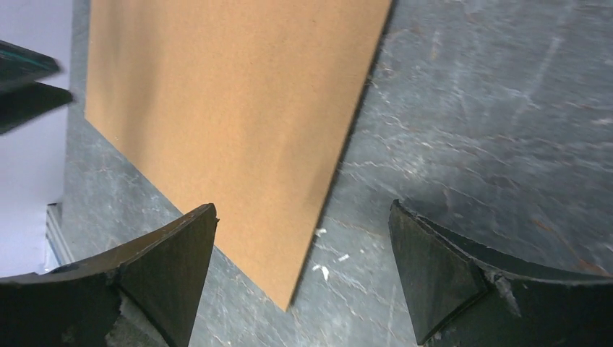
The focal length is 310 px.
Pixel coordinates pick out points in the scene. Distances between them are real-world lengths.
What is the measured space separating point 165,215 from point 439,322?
27.8 centimetres

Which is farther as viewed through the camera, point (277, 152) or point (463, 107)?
point (277, 152)

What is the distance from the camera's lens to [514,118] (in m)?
0.119

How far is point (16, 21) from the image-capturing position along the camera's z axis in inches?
18.01

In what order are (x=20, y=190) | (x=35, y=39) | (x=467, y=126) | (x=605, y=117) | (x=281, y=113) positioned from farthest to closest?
(x=20, y=190)
(x=35, y=39)
(x=281, y=113)
(x=467, y=126)
(x=605, y=117)

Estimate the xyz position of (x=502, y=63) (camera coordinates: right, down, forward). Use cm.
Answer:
(7.7, -4.3, 12.0)

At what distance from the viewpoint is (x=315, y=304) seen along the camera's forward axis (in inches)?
7.52

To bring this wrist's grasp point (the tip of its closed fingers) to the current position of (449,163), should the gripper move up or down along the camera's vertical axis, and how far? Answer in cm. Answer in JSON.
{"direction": "up", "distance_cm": 2.2}

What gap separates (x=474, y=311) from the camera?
0.074 m

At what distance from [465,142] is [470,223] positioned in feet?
0.114

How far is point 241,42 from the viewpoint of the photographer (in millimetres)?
210

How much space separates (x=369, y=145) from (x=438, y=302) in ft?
0.278

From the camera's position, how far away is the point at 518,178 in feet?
0.394

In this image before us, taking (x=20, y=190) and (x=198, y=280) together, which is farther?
(x=20, y=190)

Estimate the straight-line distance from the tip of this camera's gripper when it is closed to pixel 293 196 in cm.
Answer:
4.2

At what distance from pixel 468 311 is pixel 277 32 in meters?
0.174

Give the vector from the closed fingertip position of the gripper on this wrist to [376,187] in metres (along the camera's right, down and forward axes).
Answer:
(0.038, -0.010, 0.009)

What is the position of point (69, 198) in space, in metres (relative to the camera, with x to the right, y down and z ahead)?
(-0.398, 0.040, 0.522)

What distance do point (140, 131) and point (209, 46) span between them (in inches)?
5.52

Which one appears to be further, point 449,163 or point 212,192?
point 212,192

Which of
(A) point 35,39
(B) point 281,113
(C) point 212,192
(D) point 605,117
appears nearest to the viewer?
(D) point 605,117

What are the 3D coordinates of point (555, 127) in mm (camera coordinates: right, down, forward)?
(90, -17, 112)

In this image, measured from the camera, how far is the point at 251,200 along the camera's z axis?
216 mm

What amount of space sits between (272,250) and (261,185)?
4.4 centimetres

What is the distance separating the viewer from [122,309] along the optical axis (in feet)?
0.238

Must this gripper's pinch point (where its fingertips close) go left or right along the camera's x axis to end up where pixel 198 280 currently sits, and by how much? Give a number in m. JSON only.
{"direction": "left", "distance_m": 0.040}

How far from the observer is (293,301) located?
0.203m
